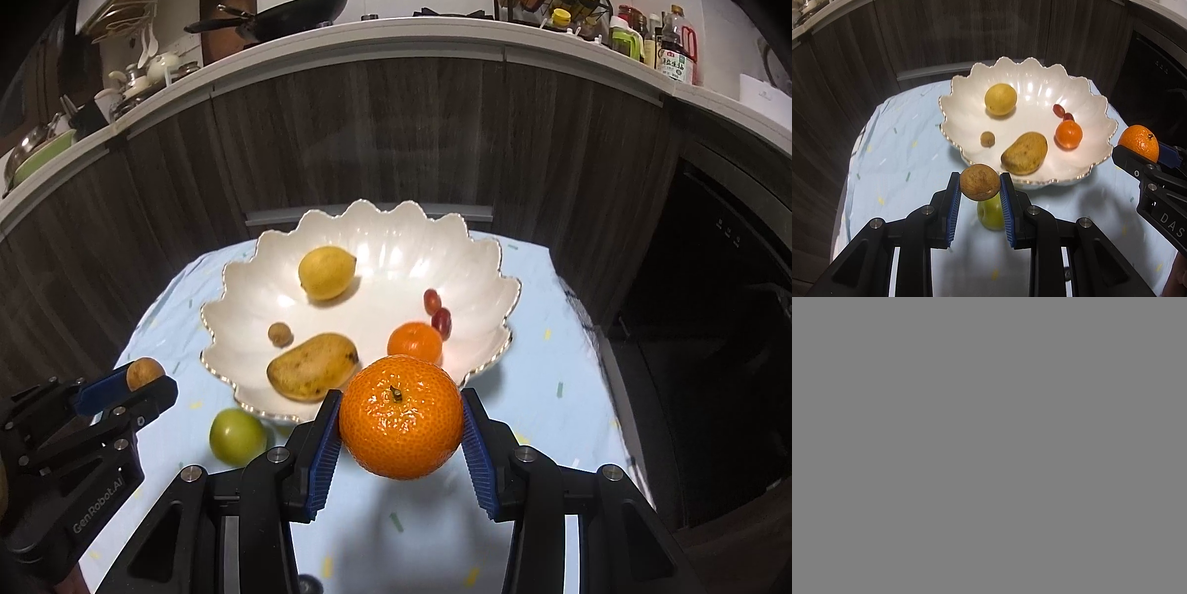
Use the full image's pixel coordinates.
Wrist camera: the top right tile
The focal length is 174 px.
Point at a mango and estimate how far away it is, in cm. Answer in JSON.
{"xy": [1025, 153], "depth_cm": 21.7}
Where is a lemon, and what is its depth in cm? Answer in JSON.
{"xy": [1000, 99], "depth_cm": 28.0}
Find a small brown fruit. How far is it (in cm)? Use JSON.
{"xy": [987, 139], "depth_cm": 26.0}
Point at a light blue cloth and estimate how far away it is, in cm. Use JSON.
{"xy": [891, 155], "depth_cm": 26.9}
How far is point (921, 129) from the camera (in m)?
0.309
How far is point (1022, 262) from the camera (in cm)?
16.0
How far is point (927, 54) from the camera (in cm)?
55.3
